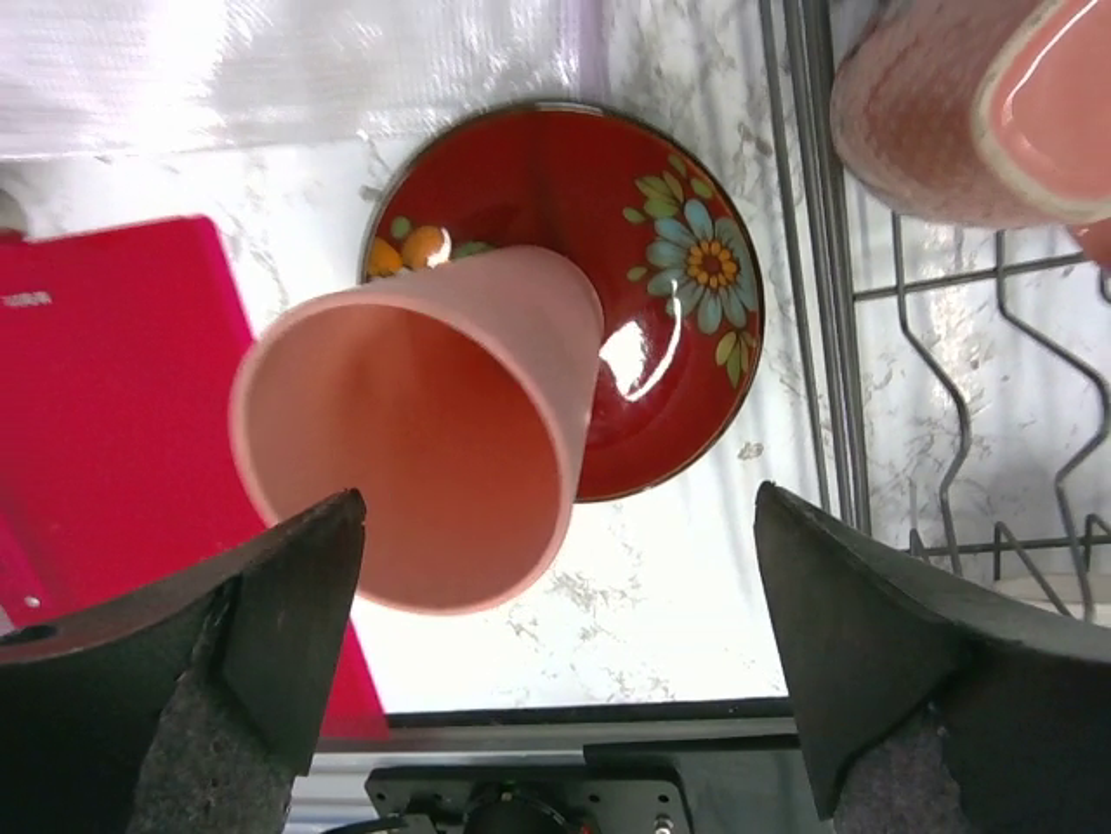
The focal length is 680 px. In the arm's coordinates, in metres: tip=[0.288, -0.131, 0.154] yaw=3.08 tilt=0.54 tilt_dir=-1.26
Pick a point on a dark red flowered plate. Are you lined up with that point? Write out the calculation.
Dark red flowered plate: at (677, 330)
Where the gripper would land: (566, 486)
Error right in the picture ≈ 0.018 m
Error up in the picture ≈ 0.006 m
Picture right, in the arm's axes = (cos(yaw), sin(yaw)) = (cos(3.08), sin(3.08)) = (-0.998, 0.062)
Picture up, in the arm's axes = (-sin(yaw), cos(yaw)) = (-0.062, -0.998)
Move = error right × picture right + error up × picture up = 0.018 × (-0.998, 0.062) + 0.006 × (-0.062, -0.998) = (-0.018, -0.005) m
New position = tip + move = (0.288, -0.131) + (-0.018, -0.005) = (0.270, -0.136) m
Distance to move = √((-0.018)² + (-0.005)²) = 0.019 m
Lined up (within 0.02 m)? 0.019 < 0.02, so yes
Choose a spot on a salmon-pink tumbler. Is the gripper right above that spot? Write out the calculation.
Salmon-pink tumbler: at (417, 452)
Where the gripper would land: (566, 486)
Error right in the picture ≈ -0.058 m
Error up in the picture ≈ -0.017 m, ignoring height (the point only appears above the landing spot because of the viewpoint)
Picture right, in the arm's axes = (cos(yaw), sin(yaw)) = (cos(3.08), sin(3.08)) = (-0.998, 0.062)
Picture up, in the arm's axes = (-sin(yaw), cos(yaw)) = (-0.062, -0.998)
Move = error right × picture right + error up × picture up = -0.058 × (-0.998, 0.062) + (-0.017) × (-0.062, -0.998) = (0.059, 0.013) m
New position = tip + move = (0.288, -0.131) + (0.059, 0.013) = (0.347, -0.118) m
Distance to move = √(0.059² + 0.013²) = 0.060 m
Lined up (within 0.02 m)? 0.060 ≥ 0.02, so no
